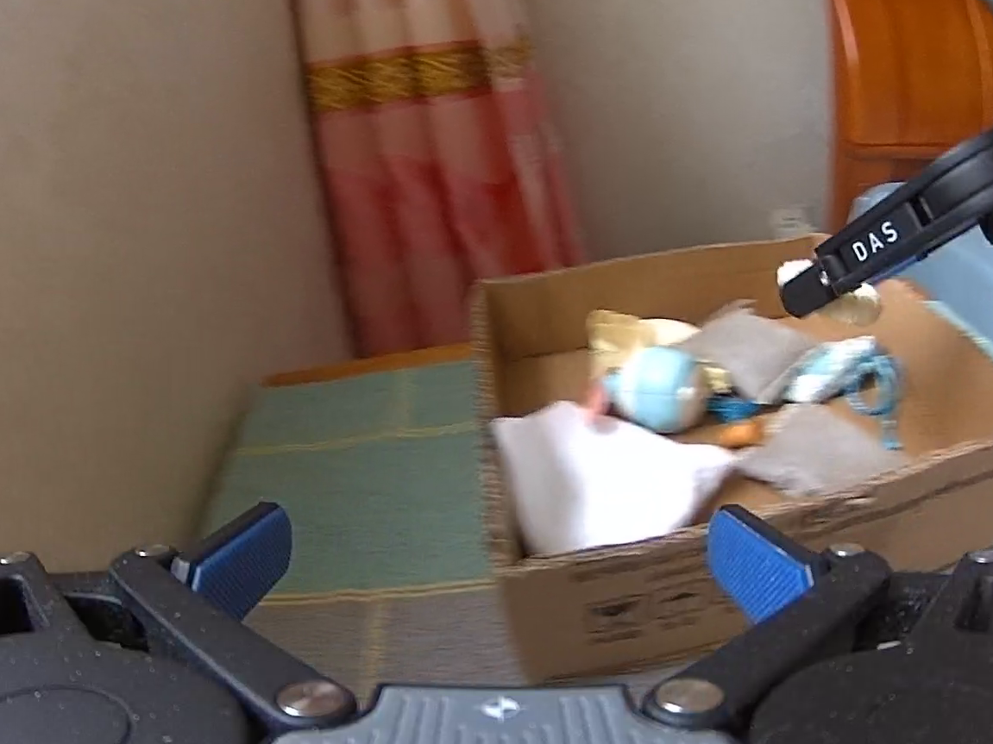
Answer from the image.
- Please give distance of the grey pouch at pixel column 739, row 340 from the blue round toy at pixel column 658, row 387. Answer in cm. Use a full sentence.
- In the real scene, the grey pouch at pixel column 739, row 340 and the blue round toy at pixel column 658, row 387 are separated by 8.0 centimetres, point to point.
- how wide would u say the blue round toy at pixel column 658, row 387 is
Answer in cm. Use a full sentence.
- To fit around the blue round toy at pixel column 658, row 387, the fingers should spread 5.0 centimetres.
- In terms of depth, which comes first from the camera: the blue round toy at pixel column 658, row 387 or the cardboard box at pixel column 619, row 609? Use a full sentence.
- Between the cardboard box at pixel column 619, row 609 and the blue round toy at pixel column 658, row 387, the nearer to the camera turns out to be the cardboard box.
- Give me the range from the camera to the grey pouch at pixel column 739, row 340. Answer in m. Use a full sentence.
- From where the picture was taken, the grey pouch at pixel column 739, row 340 is about 0.368 metres away.
